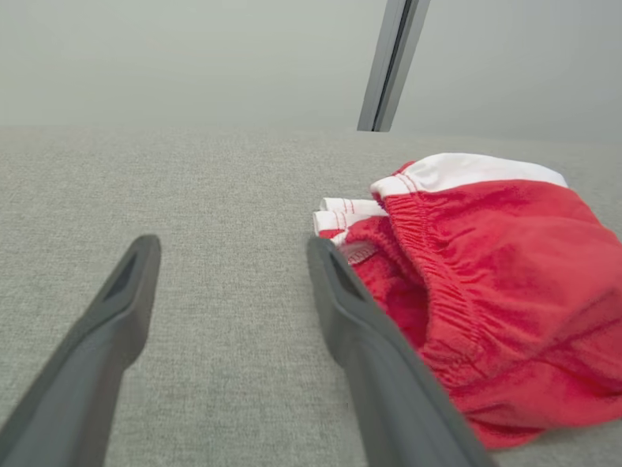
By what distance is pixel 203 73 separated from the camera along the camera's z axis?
2.055 ft

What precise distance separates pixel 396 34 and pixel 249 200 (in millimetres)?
520

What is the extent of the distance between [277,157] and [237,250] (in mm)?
133

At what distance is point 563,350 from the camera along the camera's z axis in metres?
0.174

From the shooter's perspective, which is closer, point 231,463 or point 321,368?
point 231,463

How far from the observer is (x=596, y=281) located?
0.546 ft

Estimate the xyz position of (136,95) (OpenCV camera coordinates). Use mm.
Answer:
(-304, -243, 630)

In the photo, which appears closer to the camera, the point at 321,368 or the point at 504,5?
the point at 321,368

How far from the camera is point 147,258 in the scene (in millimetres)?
87

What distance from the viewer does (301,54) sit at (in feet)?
2.095

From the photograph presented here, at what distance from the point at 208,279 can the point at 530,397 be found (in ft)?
0.500

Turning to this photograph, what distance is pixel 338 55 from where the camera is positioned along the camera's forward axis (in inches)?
25.59

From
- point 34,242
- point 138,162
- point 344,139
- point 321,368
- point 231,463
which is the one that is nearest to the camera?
point 231,463

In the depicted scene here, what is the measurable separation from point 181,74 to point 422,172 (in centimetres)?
53.8

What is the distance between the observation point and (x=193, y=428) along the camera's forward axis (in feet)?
0.491

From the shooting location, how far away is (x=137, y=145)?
0.328 m

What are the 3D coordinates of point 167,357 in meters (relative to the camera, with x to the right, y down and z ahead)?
(-0.065, 0.057, 0.170)

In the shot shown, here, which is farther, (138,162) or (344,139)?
(344,139)

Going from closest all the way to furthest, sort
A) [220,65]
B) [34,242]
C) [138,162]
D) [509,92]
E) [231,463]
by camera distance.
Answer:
[231,463] < [34,242] < [138,162] < [220,65] < [509,92]

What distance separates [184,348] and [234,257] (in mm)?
65

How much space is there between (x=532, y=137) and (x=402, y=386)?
0.864m

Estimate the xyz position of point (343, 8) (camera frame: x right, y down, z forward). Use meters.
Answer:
(0.052, -0.354, 0.608)

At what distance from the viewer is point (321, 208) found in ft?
0.890
